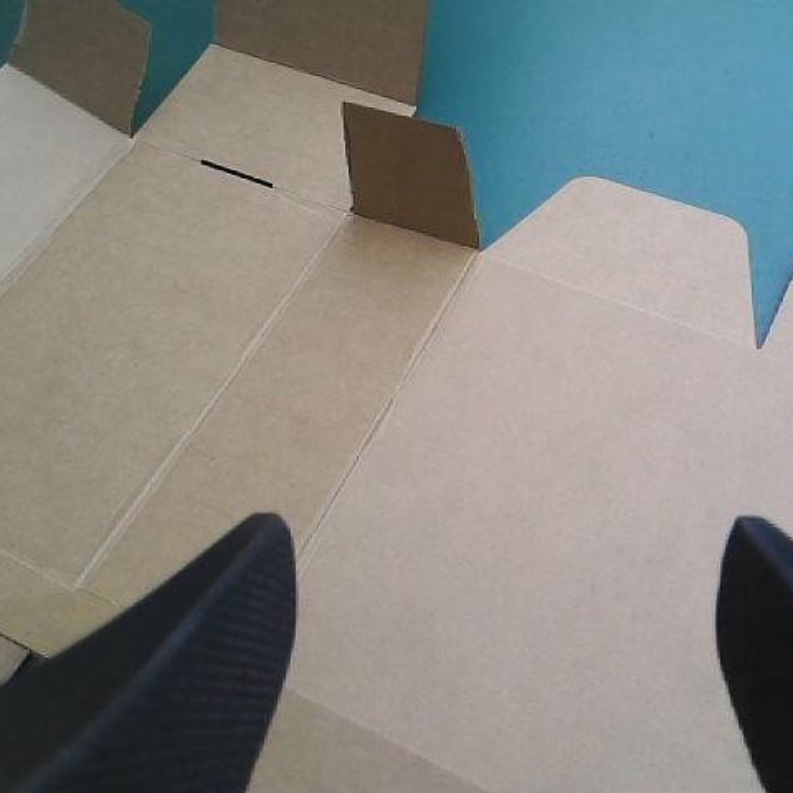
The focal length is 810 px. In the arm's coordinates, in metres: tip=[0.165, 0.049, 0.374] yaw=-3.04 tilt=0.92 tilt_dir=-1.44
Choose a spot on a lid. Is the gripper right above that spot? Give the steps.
Lid: at (597, 445)
Where the gripper would land: (518, 777)
Offset right in the picture ≈ 0.045 m
Offset up in the picture ≈ 0.165 m
Picture right, in the arm's axes = (cos(yaw), sin(yaw)) = (cos(-3.04), sin(-3.04)) = (-0.995, -0.101)
Picture up, in the arm's axes = (-sin(yaw), cos(yaw)) = (0.101, -0.995)
Move = offset right × picture right + offset up × picture up = 0.045 × (-0.995, -0.101) + 0.165 × (0.101, -0.995) = (-0.028, -0.169) m
Target = tip + move = (0.165, 0.049) + (-0.028, -0.169) = (0.137, -0.120) m
Length of the move = √((-0.028)² + (-0.169)²) = 0.171 m
Lined up (within 0.02 m)? 0.171 ≥ 0.02, so no
